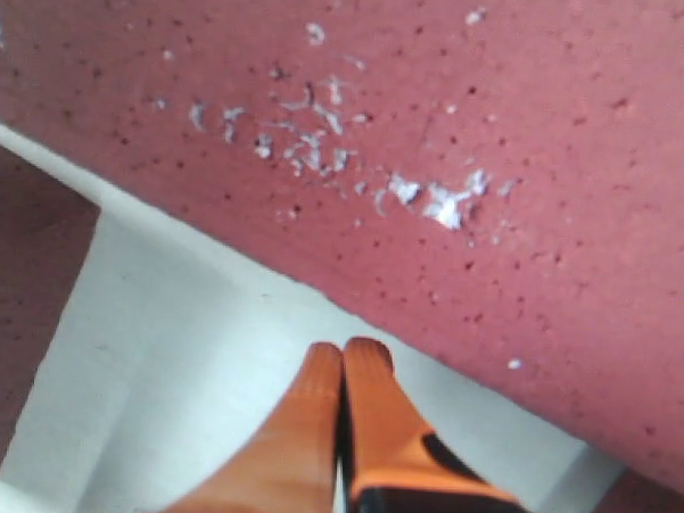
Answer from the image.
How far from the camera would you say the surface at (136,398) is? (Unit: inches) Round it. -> Approx. 7 in
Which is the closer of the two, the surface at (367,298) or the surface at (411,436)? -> The surface at (411,436)
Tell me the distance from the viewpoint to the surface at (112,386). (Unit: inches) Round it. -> Approx. 7 in
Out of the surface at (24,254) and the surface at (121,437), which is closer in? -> The surface at (24,254)
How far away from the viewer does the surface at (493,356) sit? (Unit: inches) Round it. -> Approx. 4 in
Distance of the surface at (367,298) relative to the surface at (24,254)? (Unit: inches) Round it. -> Approx. 3 in
